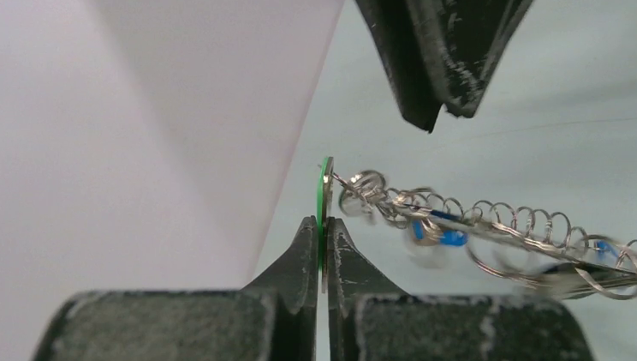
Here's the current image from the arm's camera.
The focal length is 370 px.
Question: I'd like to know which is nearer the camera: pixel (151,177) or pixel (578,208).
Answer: Looks like pixel (578,208).

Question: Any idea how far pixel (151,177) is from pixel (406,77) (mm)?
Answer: They're about 613 millimeters apart.

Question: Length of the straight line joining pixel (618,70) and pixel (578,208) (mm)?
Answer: 152 millimeters

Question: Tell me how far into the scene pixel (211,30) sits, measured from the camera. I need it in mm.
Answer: Around 718 millimeters.

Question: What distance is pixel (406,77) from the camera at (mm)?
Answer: It's about 142 millimeters away.

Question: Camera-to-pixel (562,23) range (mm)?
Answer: Approximately 433 millimeters.

